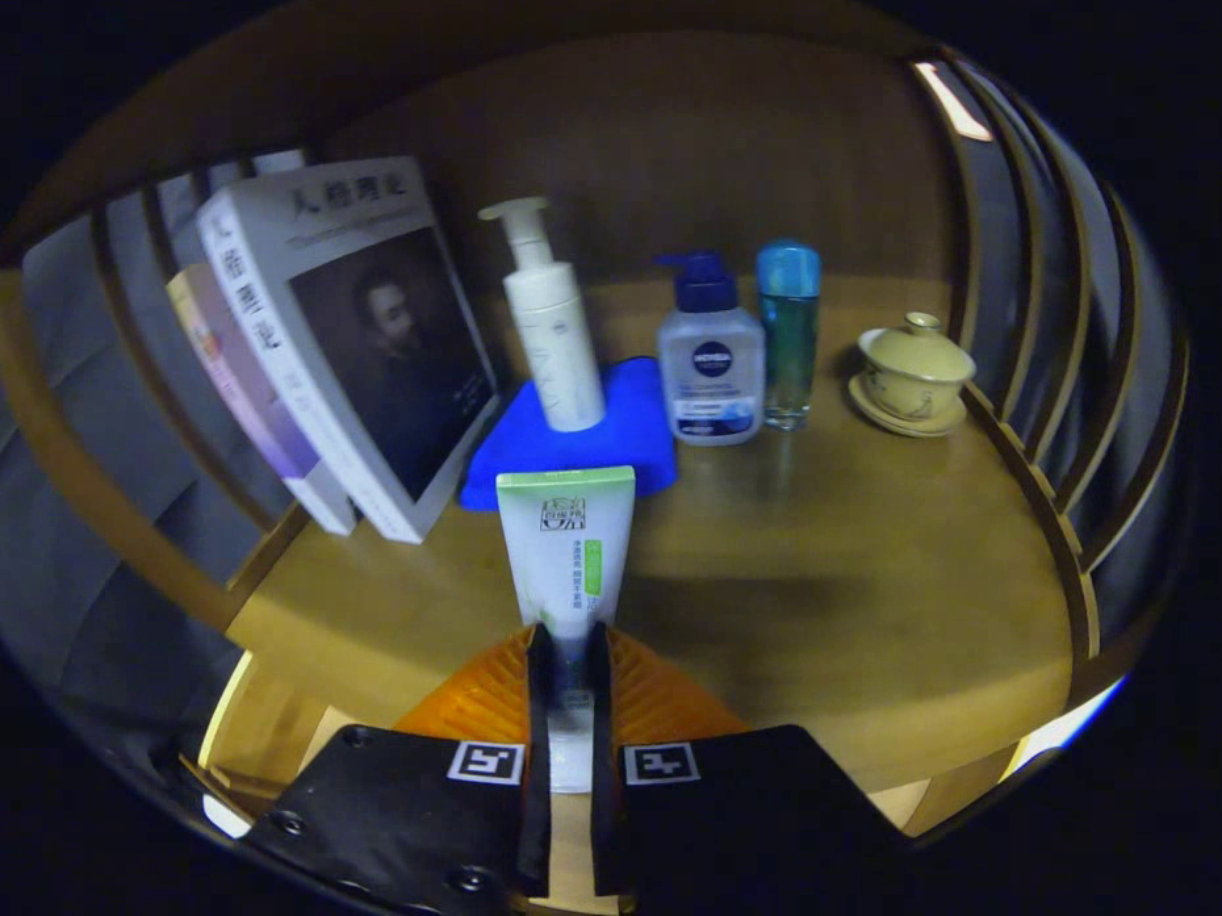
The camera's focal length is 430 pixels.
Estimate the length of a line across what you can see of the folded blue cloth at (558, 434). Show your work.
Actual size ≈ 12.8 cm
Opposite edges: (482, 442), (668, 424)
Size in pixels = √((668 − 482)² + (442 − 424)²) = 187 px
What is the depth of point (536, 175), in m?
0.260
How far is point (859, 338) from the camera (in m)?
0.265
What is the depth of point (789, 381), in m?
0.238
